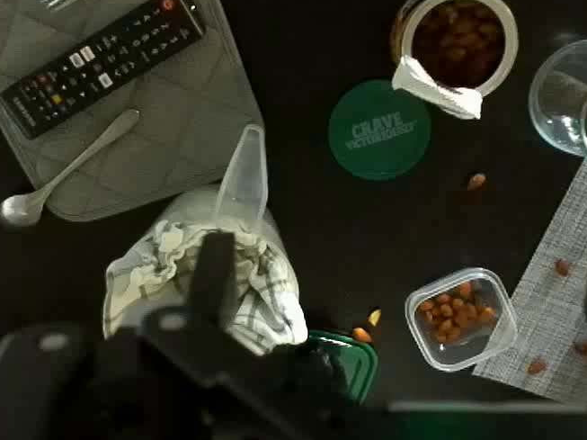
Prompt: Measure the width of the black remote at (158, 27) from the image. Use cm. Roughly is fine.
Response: Approximately 4 cm.

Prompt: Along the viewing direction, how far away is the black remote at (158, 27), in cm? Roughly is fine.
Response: Approximately 50 cm.

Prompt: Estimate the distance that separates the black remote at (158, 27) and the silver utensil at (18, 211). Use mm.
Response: Close to 211 mm.

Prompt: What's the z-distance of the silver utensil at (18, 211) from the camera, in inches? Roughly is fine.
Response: 23 in, roughly.

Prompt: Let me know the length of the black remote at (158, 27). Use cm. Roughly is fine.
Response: Around 17 cm long.

